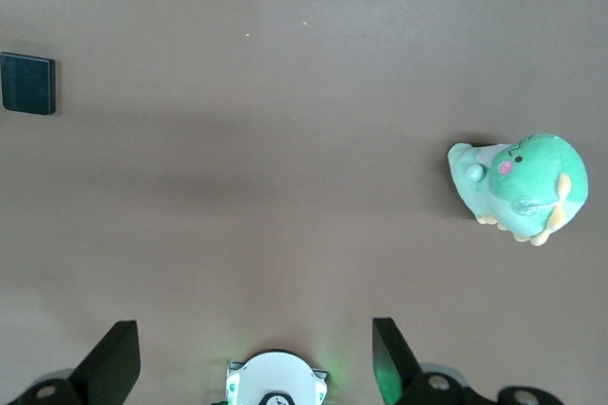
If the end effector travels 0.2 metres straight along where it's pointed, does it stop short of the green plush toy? Yes.
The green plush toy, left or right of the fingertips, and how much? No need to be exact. 0.29 metres right.
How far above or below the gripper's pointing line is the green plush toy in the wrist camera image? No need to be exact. 0.02 metres up.
